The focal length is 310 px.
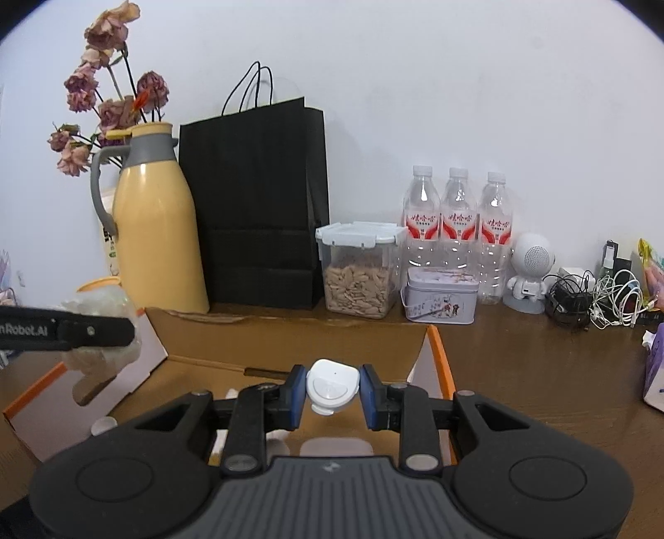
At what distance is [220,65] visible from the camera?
470 mm

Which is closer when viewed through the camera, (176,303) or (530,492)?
(530,492)

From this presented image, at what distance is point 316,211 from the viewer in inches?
18.02

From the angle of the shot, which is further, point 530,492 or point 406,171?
point 406,171

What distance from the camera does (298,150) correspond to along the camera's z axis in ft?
1.32

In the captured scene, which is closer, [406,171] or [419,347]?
[419,347]

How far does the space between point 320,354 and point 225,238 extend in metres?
0.29

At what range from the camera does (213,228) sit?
1.612 ft

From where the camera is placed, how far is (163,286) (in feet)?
1.29

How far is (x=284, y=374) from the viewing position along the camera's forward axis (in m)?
0.32

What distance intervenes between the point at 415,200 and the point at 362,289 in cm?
17.7

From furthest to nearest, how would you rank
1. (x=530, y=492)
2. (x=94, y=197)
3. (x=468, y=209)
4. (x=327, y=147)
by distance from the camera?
(x=327, y=147), (x=468, y=209), (x=94, y=197), (x=530, y=492)

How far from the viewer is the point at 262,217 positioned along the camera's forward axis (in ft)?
1.51

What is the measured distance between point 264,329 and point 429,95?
1.517 feet

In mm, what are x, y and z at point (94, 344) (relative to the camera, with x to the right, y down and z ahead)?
(-114, 21, 114)

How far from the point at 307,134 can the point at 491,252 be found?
340 mm

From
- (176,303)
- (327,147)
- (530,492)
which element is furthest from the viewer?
(327,147)

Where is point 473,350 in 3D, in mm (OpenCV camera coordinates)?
(178, 65, 360)

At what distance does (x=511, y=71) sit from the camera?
1.198 ft

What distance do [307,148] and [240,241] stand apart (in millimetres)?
185

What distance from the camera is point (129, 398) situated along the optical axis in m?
0.27

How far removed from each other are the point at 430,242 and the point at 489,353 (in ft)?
0.67

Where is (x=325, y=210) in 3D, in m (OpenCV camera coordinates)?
(-0.012, -0.151, 0.507)
